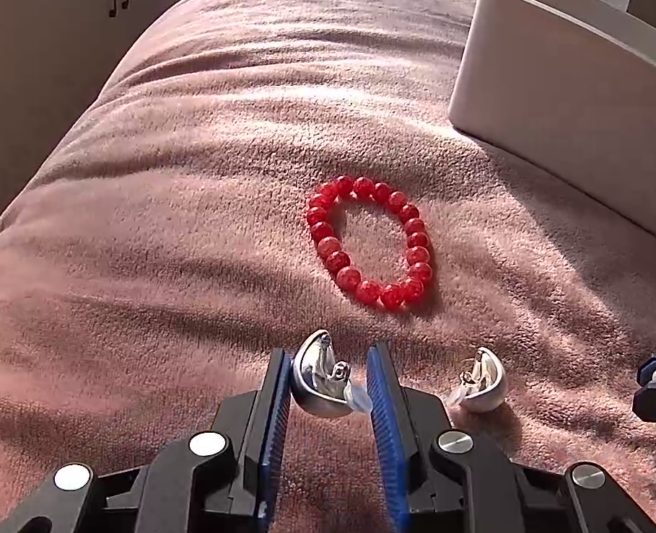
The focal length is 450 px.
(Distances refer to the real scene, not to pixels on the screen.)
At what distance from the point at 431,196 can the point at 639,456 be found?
166mm

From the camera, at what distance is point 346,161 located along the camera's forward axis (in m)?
0.235

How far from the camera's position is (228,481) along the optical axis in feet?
0.250

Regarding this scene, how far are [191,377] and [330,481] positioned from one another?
59 mm

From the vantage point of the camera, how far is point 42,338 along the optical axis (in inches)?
5.86

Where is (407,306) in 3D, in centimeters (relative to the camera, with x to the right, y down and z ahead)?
(3.3, 1.7, 18.2)

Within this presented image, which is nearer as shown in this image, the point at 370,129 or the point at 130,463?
the point at 130,463

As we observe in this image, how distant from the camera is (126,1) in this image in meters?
1.011

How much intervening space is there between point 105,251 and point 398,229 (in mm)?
137

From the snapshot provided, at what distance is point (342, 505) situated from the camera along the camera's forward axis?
0.412ft

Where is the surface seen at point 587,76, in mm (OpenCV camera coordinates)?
(143, -103, 198)

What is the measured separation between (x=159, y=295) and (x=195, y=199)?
0.058 meters

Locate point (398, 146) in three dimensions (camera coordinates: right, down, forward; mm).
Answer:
(40, -67, 242)

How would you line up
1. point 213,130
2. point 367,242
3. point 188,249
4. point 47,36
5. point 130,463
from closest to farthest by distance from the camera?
point 130,463 < point 188,249 < point 367,242 < point 213,130 < point 47,36

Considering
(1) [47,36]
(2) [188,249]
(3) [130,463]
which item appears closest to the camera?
(3) [130,463]

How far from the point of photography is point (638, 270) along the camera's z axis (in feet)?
0.685

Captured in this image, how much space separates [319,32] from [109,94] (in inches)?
7.27

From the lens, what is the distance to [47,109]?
2.560ft

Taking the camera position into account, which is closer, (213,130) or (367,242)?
(367,242)

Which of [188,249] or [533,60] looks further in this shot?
[533,60]

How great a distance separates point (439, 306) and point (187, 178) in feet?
0.453

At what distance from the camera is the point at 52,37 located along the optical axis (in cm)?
71.8

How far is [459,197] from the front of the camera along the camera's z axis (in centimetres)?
23.0
